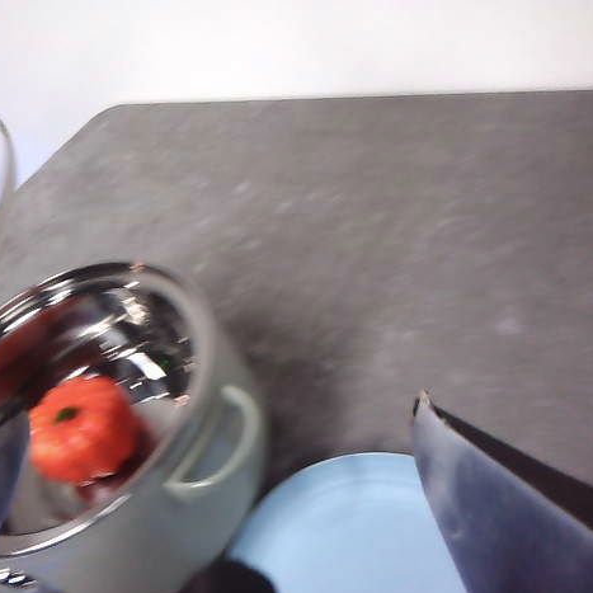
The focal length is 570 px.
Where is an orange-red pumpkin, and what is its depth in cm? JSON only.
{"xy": [81, 428], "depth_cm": 39.8}
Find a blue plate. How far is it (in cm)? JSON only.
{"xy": [351, 540], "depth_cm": 38.7}
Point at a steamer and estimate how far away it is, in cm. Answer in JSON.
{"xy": [205, 514], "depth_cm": 35.6}
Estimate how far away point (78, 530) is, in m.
0.308
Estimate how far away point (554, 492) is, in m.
0.089
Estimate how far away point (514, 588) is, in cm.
9.4
